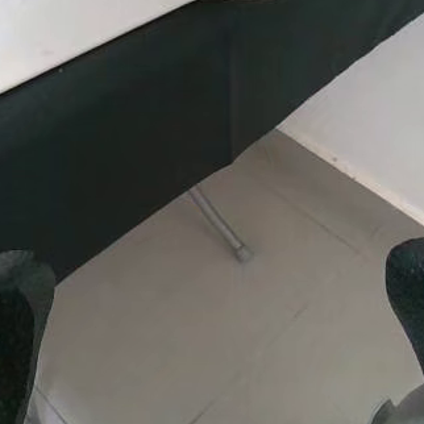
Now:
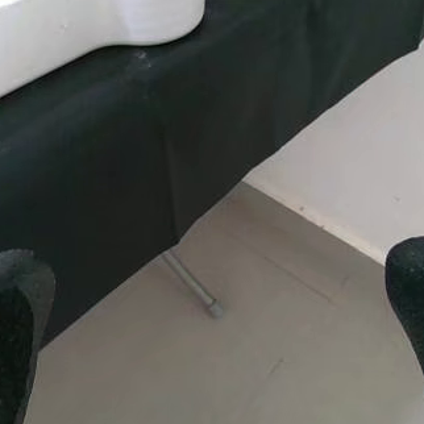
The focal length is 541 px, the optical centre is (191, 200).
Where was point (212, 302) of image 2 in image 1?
[240, 246]
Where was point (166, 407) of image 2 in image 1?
[189, 345]
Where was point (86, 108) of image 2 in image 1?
[180, 63]
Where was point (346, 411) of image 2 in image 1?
[365, 360]
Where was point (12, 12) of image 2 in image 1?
out of view
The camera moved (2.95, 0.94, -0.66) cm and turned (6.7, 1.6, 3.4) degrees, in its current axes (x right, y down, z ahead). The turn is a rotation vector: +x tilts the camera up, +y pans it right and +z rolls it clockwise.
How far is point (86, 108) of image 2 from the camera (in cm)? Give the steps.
Match in image 1: (180, 63)
Lens distortion: small
With the camera's turn undone = (180, 63) rotated by (-6.7, -1.6, -3.4) degrees = (159, 130)
Disparity in x = 159 − 86 = 73 px
Pixels from centre = 159 − 191 = -32 px
Depth = (focal length × move right − pixels from centre × move ahead) ÷ disparity = (541 × 2.95 − (-32) × (-0.66)) ÷ 73 = (1595.95 − 21.12) ÷ 73 = 1574.83 ÷ 73 = 21.6 cm
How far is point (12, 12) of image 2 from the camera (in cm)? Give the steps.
Match in image 1: out of view, so can't triangulate
Depth by eye ≈ 18.5 cm
